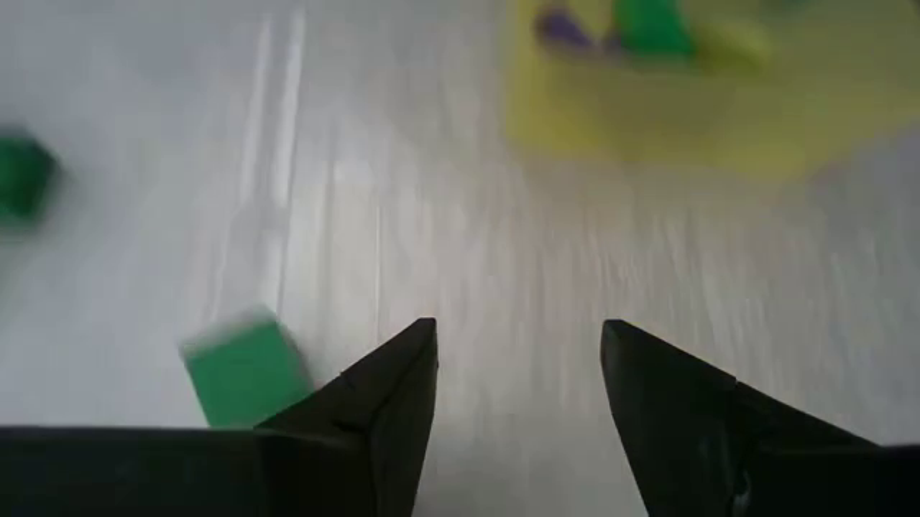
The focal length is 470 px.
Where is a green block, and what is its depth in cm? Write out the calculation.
Pixel: (247, 372)
Edges: (197, 395), (297, 356)
Apparent size = √((297 − 197)² + (395 − 356)²) = 107 px
Real size ≈ 3.2 cm
Distance from the camera = focal length × real size ÷ apparent size = 470 × 3.2 ÷ 107 = 14.1 cm
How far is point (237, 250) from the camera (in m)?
0.196
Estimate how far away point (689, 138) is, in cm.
21.8
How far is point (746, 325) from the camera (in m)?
0.214
